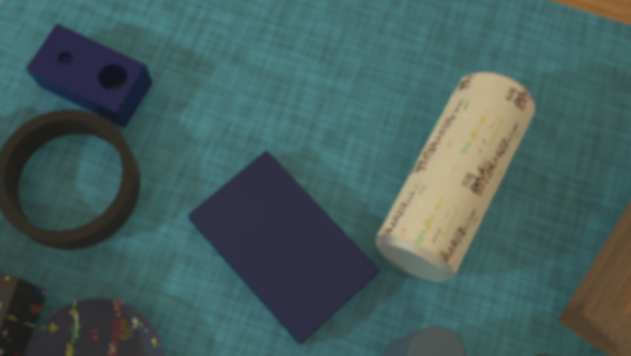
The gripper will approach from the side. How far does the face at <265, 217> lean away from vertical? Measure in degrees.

90

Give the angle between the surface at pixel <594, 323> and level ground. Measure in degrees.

90

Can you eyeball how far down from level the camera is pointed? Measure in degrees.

70

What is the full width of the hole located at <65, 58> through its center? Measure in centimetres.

1

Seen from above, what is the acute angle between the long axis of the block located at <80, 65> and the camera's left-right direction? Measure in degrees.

25

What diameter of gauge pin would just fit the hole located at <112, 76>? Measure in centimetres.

2

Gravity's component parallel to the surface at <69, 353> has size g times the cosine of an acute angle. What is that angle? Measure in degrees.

90

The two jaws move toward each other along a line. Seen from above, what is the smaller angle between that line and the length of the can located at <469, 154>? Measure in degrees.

61

